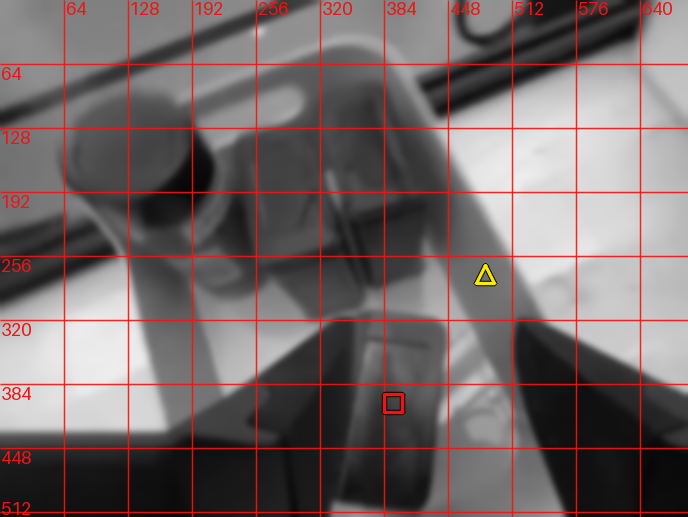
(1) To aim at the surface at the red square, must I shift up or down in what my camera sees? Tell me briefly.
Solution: Down, as the camera sees it.
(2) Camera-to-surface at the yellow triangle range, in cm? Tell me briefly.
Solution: It's 18.3 centimeters away.
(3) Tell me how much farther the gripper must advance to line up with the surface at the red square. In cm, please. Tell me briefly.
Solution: 1.8 centimeters forward.
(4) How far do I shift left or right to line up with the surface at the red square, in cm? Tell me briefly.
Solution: 0.9 centimeters to the left, more or less.
